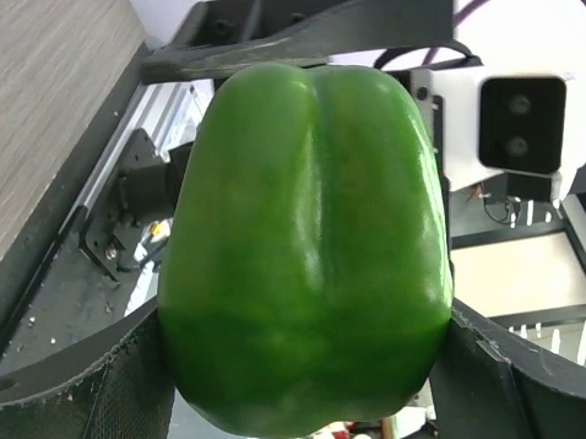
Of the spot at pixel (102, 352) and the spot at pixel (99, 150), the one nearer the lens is the spot at pixel (102, 352).
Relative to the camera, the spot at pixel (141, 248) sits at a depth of 56 cm.
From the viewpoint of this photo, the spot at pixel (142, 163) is 59 cm away.
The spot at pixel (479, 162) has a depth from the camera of 23 cm.
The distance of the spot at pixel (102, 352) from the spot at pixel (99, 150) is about 49 cm.
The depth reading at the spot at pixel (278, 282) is 10 cm.
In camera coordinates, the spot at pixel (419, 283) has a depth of 10 cm.
